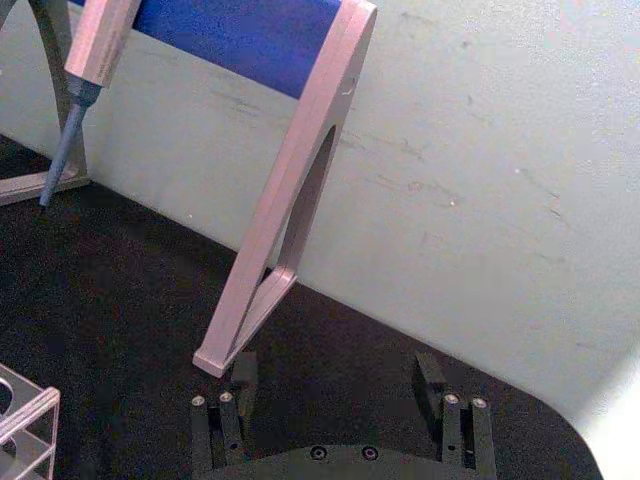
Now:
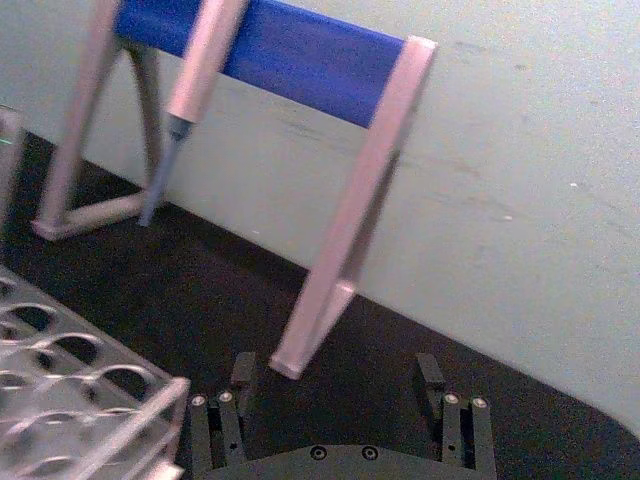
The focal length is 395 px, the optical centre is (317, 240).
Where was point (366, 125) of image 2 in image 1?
[299, 94]
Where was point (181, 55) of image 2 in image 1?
[83, 4]
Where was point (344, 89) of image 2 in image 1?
[274, 53]
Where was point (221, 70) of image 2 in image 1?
[131, 24]
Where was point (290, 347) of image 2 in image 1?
[215, 341]
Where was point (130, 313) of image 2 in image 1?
[27, 306]
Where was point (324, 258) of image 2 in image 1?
[251, 244]
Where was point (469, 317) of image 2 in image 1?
[412, 306]
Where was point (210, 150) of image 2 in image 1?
[137, 123]
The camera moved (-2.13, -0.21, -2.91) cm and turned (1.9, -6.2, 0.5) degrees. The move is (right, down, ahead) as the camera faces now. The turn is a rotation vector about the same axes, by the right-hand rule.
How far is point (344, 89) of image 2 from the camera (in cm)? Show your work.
Match in image 1: (274, 53)
Lens distortion: small
With the camera's turn undone = (274, 53) rotated by (-1.9, 6.2, -0.5) degrees = (316, 70)
Shift in x = 316 - 344 = -28 px
Pixels from centre = 316 - 317 = -1 px
Depth = (focal length * move right - pixels from centre * move ahead) / shift = (395 * (-2.13) - (-1) * (-2.91)) / (-28) = (-841.35 - 2.91) / (-28) = -844.26 / (-28) = 30.2 cm
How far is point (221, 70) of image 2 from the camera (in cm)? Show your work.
Match in image 1: (131, 24)
Lens distortion: small
With the camera's turn undone = (131, 24) rotated by (-1.9, 6.2, -0.5) degrees = (182, 51)
Shift in x = 182 - 221 = -39 px
Pixels from centre = 182 - 317 = -135 px
Depth = (focal length * move right - pixels from centre * move ahead) / shift = (395 * (-2.13) - (-135) * (-2.91)) / (-39) = (-841.35 - 392.85) / (-39) = -1234.2 / (-39) = 31.6 cm
